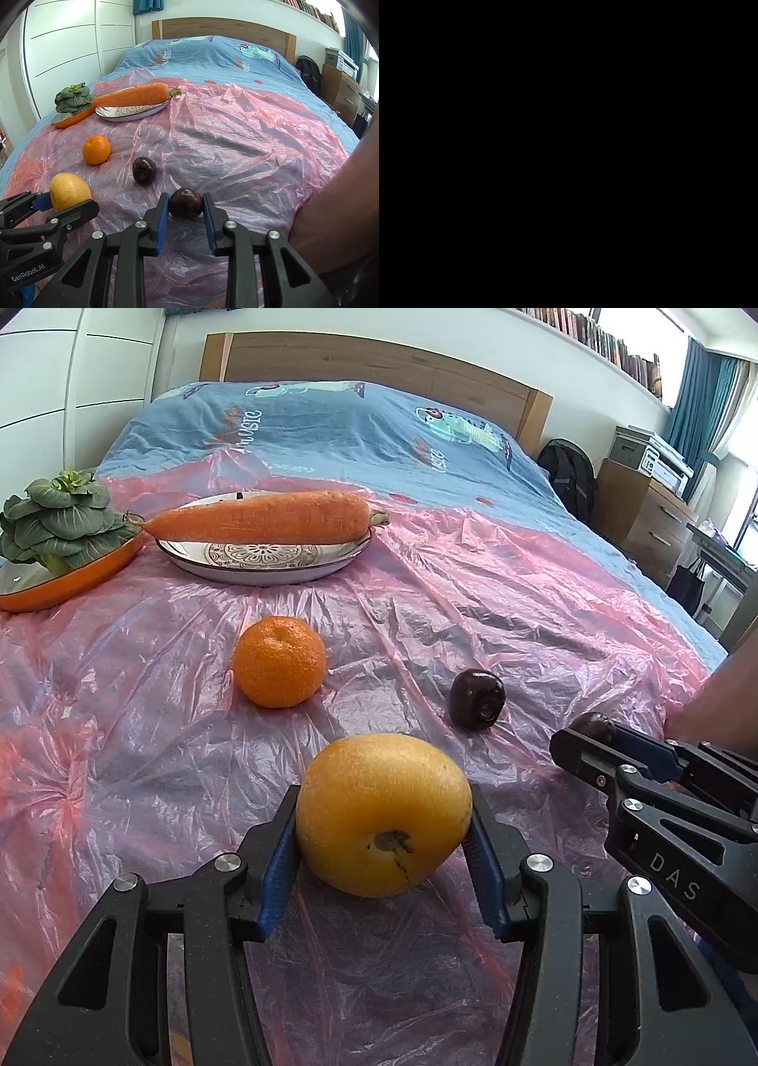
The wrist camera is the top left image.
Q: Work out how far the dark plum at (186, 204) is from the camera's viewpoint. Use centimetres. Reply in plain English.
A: Roughly 10.3 centimeters.
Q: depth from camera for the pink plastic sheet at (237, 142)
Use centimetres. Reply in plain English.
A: Approximately 18.0 centimeters.
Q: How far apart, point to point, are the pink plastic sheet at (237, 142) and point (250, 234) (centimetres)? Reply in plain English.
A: Estimated: 13.1 centimeters.
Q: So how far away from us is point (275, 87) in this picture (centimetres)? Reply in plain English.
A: Around 50.0 centimeters.
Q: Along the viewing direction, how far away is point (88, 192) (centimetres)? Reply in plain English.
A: Its depth is about 11.9 centimeters.
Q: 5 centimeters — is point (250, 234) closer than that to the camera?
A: No
